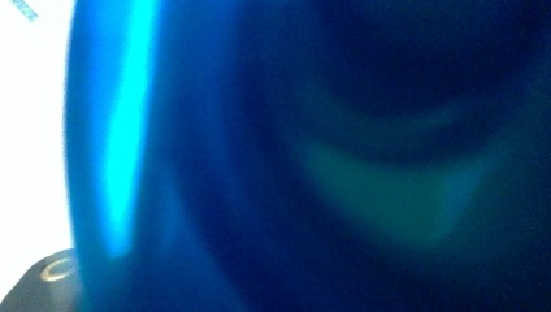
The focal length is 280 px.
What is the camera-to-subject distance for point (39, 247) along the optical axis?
19.0 centimetres

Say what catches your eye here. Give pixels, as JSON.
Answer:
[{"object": "blue bottle", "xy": [312, 156]}]

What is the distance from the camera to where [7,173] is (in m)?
0.207

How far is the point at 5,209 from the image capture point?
0.657 feet
